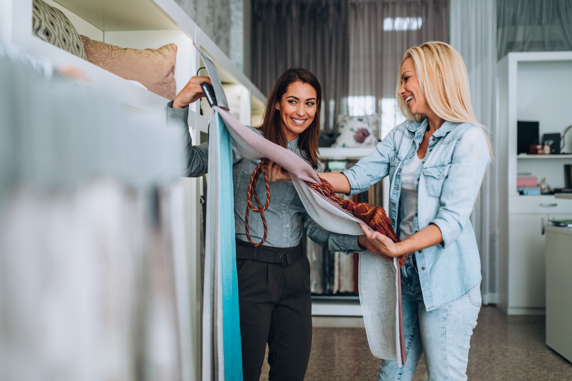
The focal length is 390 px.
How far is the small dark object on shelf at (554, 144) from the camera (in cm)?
368.6
